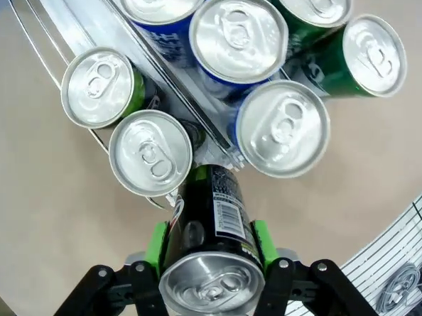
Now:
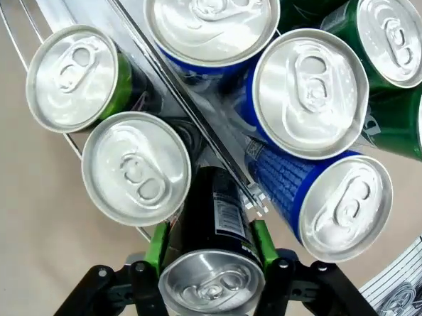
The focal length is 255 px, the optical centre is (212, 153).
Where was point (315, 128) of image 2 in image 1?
[241, 61]
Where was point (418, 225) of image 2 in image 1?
[408, 193]
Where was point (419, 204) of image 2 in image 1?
[405, 170]
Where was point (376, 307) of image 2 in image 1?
[379, 290]
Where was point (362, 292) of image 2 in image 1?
[364, 272]
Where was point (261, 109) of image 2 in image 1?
[198, 50]
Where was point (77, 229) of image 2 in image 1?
[78, 200]
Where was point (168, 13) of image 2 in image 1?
out of view
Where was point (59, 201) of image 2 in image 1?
[62, 174]
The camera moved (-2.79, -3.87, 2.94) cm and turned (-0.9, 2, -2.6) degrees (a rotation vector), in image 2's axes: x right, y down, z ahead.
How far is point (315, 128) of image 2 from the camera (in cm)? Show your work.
In image 1: (241, 61)
Lens distortion: too large to triangulate
Depth by eye ≈ 9.6 cm
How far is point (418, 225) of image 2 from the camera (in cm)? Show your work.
In image 1: (408, 193)
Lens distortion: too large to triangulate
Depth by eye ≈ 27.4 cm
